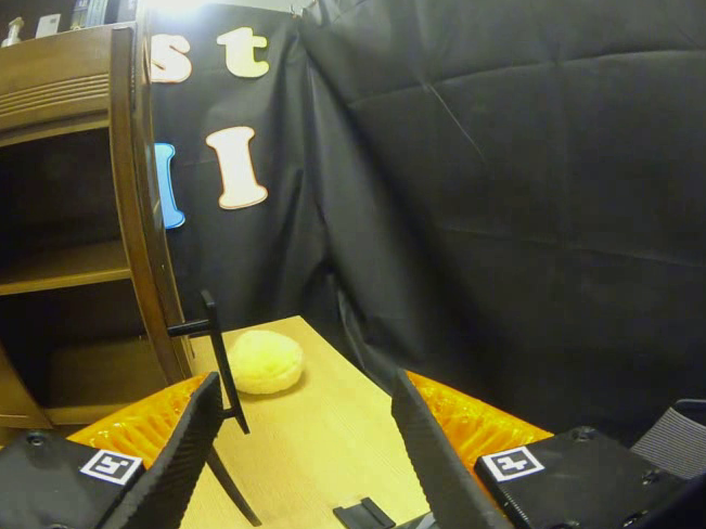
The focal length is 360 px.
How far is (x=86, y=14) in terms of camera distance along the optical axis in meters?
0.297

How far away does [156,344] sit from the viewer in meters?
0.153

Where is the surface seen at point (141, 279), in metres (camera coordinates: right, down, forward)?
(-0.098, 0.010, 0.141)

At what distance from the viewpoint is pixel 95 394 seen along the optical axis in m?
0.483

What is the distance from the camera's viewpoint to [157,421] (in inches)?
3.72

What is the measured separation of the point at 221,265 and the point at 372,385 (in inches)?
28.21

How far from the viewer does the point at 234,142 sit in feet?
3.506

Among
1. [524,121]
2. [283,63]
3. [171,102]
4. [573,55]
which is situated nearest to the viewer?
[573,55]

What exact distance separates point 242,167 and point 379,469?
107.1cm

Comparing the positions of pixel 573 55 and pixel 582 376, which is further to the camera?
pixel 582 376

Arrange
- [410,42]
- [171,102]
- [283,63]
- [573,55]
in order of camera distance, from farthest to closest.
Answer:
1. [283,63]
2. [171,102]
3. [410,42]
4. [573,55]

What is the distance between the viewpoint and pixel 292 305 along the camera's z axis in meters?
1.291

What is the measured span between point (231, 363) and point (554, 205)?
69.1cm

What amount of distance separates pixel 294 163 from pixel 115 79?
45.28 inches

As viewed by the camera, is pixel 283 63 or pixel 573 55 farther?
pixel 283 63

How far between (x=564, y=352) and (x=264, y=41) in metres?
1.489

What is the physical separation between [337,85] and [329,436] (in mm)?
1082

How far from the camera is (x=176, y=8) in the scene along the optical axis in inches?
32.74

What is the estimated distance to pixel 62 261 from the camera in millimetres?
419

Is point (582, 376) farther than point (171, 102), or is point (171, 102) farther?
point (171, 102)

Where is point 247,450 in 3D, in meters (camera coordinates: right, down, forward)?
(-0.165, 0.369, 0.500)

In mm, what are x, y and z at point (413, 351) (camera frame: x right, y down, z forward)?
(193, 309, 1046)

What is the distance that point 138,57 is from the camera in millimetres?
295
